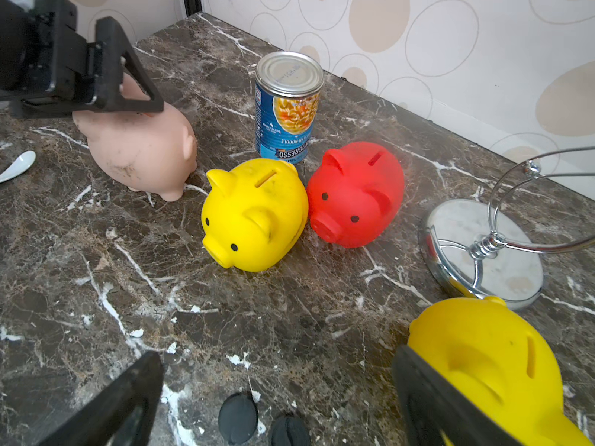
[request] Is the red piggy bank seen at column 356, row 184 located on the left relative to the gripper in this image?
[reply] No
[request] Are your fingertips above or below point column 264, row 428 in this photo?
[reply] In the photo, the fingertips are above point column 264, row 428.
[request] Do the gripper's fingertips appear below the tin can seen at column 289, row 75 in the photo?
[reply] Yes.
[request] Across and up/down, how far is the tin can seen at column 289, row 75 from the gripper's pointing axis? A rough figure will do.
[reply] Aligning the claw with the tin can seen at column 289, row 75 in the tool frame takes 1 centimeter right and 10 centimeters up.
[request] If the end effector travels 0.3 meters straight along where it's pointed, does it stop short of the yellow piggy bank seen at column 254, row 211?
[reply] No
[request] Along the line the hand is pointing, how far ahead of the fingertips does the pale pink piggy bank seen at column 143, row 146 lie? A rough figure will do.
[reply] That'd be 21 centimeters.
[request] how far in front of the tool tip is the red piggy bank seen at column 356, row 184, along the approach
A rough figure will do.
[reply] Close to 17 centimeters.
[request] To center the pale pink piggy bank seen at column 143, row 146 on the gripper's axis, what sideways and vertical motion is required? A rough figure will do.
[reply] The in-plane displacement from the gripper axis to the pale pink piggy bank seen at column 143, row 146 amounts to 14 centimeters left and 4 centimeters up.
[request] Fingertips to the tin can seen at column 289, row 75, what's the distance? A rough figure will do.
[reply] I'd put it at 30 centimeters.
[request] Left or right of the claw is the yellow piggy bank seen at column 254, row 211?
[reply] It's left for the yellow piggy bank seen at column 254, row 211.
